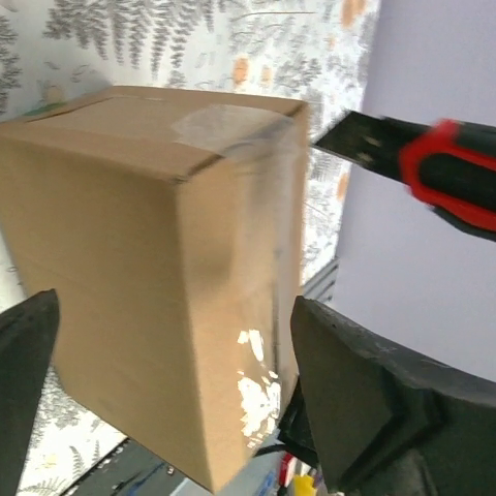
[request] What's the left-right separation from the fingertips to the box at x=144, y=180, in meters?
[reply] left by 0.010 m
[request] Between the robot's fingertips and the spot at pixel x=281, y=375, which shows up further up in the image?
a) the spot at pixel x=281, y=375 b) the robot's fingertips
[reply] b
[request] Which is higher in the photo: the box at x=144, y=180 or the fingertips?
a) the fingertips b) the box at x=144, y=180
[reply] b
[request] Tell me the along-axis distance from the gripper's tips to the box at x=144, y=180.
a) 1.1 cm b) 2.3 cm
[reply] b
